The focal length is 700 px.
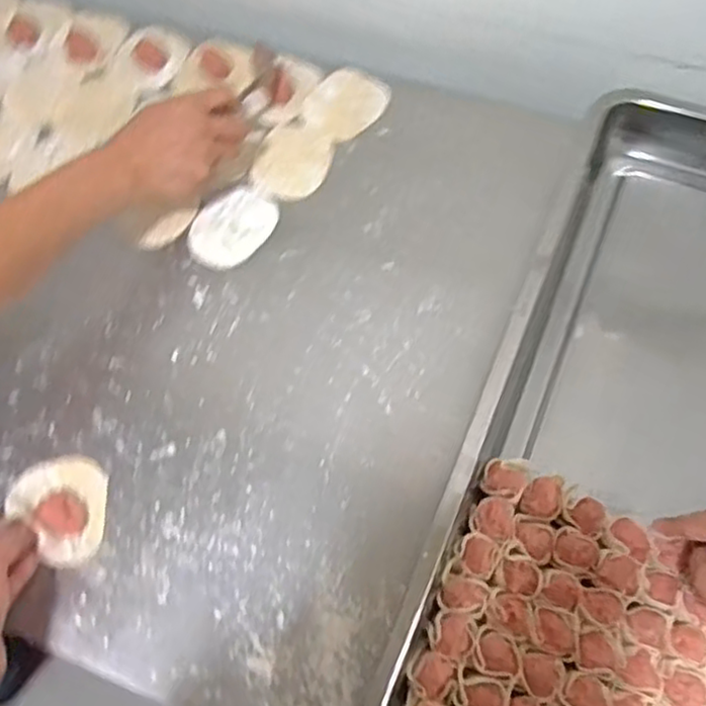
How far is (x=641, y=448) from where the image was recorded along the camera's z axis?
1.812 ft

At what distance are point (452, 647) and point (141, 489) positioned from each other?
26.6 centimetres

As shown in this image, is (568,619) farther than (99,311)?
No

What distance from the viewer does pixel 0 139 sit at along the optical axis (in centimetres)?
71.5

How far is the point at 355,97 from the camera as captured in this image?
70.5 cm

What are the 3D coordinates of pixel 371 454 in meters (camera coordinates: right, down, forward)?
(0.015, 0.081, 0.557)

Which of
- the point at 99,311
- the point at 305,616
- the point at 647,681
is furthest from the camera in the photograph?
the point at 99,311

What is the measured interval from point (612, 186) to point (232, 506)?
1.447 ft

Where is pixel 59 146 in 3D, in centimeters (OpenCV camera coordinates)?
(-29.5, -20.8, 70.6)

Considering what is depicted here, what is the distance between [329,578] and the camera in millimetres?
518

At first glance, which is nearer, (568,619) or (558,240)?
(568,619)

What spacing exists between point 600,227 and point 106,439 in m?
0.465

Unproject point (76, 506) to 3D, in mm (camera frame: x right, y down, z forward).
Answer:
(-214, 119, 545)

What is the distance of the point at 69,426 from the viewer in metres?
0.582

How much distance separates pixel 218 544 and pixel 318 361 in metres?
0.165

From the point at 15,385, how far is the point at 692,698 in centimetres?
55.9

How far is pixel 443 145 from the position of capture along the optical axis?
2.205 ft

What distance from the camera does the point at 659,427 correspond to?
0.565m

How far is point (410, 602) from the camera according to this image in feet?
1.526

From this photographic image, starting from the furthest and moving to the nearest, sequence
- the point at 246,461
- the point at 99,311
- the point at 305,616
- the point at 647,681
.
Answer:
the point at 99,311 → the point at 246,461 → the point at 305,616 → the point at 647,681

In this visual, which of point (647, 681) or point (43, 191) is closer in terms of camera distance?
point (647, 681)

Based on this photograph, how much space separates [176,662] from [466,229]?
0.423 meters

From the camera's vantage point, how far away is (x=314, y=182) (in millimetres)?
672
